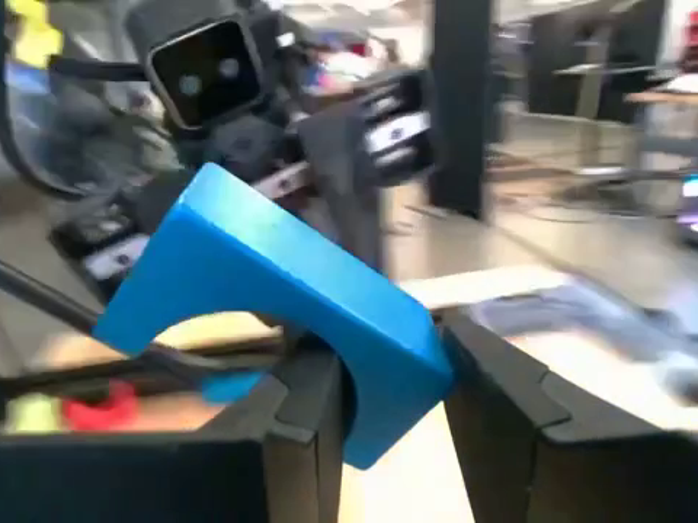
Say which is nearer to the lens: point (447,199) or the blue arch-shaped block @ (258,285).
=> Looks like the blue arch-shaped block @ (258,285).
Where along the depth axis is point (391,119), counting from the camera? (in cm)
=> Point (391,119) sits about 22.1 centimeters away.
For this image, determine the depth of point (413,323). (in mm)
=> It's roughly 98 millimeters from the lens.
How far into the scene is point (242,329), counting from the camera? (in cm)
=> Somewhere near 64.5 centimeters.
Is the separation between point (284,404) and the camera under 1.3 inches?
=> no
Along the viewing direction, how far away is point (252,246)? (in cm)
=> 8.1 centimeters, roughly.
